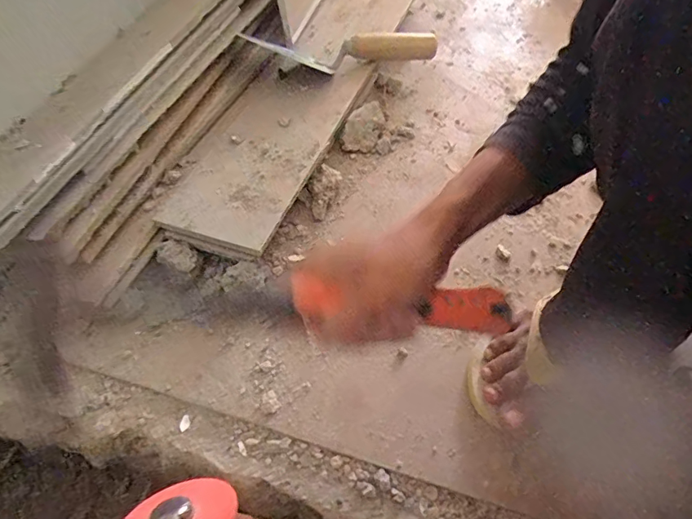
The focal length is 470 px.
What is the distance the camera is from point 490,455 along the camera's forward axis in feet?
1.34

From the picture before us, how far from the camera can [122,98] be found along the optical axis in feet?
1.55

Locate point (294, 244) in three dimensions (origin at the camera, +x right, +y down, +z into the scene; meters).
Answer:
(-0.057, -0.017, 0.530)

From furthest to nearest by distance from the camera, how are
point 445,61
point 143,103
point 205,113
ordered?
point 445,61 → point 205,113 → point 143,103

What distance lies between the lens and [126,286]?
0.47 m

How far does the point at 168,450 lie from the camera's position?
0.41 m

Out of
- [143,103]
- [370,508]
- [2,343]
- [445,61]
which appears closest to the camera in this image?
[370,508]

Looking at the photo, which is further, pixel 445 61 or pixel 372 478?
pixel 445 61

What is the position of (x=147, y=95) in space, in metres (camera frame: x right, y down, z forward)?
(-0.210, -0.173, 0.502)

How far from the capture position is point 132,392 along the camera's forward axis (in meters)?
0.43

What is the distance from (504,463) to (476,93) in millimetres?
528

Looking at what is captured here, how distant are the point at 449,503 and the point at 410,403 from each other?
85mm

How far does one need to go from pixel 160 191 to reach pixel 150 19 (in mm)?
273

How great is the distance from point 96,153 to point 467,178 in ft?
1.14

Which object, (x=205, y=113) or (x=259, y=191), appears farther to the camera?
(x=205, y=113)

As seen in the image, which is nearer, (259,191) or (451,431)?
(451,431)

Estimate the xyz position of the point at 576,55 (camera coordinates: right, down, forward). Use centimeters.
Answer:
(17.1, -15.1, 35.3)

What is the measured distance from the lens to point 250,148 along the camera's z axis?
55.4 cm

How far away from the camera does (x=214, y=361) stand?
0.44 metres

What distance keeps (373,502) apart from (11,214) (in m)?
0.38

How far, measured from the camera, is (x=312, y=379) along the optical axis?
43.7cm

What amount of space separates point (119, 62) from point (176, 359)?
479mm

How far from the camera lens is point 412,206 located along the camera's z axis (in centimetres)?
57.6
